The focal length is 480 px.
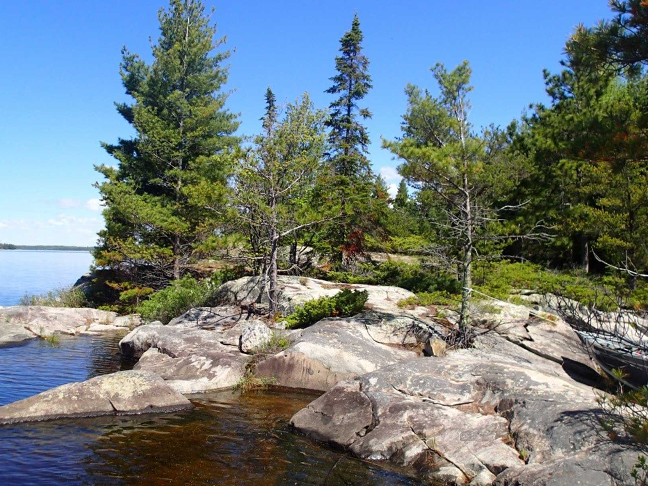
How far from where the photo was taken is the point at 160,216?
850 inches

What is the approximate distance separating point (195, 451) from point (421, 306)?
9.62m

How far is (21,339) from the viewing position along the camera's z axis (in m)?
16.6

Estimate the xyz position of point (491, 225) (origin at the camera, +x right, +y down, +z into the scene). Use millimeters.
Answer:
(4739, -496, 13682)

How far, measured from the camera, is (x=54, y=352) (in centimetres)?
1511

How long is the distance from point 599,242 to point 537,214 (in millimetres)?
3209

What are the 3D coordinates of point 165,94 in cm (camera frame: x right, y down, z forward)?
(-829, -775, 2470)

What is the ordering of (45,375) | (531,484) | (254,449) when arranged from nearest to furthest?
(531,484) < (254,449) < (45,375)

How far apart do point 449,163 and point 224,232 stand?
470 inches

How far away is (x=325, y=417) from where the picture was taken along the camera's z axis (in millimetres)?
8928

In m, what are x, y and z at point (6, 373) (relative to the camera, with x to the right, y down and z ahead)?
(-8.31, 3.40, 12.22)

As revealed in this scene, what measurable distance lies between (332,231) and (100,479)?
51.3 ft

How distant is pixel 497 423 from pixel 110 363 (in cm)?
1096

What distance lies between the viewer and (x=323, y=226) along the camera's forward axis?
19.7 metres

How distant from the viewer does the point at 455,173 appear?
12.7 metres

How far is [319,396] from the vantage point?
36.5 ft

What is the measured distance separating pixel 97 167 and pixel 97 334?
8.54 m

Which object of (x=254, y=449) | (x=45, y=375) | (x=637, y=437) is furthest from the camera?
(x=45, y=375)

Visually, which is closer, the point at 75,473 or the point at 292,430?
the point at 75,473

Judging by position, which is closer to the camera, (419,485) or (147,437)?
(419,485)

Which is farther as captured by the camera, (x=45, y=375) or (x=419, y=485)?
(x=45, y=375)

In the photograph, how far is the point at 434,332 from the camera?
44.7 ft

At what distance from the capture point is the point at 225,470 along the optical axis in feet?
23.6
